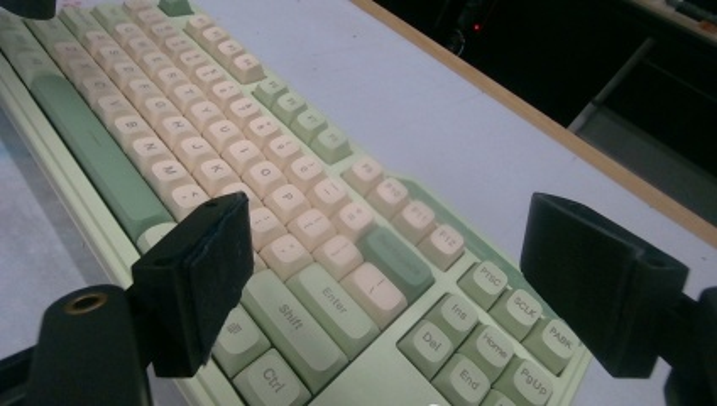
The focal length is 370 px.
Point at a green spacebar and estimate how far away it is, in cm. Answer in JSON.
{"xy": [132, 202], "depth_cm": 15.7}
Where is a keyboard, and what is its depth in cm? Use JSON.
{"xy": [389, 315], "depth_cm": 15.4}
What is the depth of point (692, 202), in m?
1.346
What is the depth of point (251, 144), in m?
0.197
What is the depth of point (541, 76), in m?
1.564
